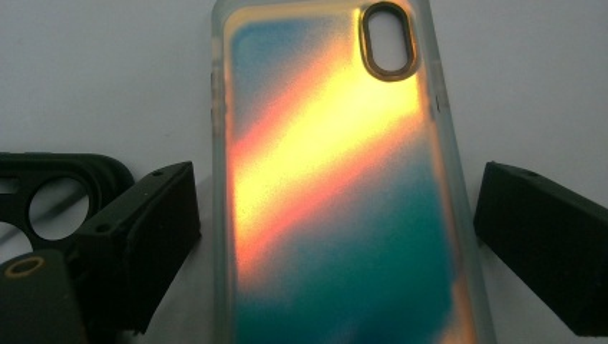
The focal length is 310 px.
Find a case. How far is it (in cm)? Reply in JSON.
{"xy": [337, 187], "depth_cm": 10.1}
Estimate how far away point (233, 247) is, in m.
0.097
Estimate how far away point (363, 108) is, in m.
0.107
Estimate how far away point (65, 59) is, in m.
0.113
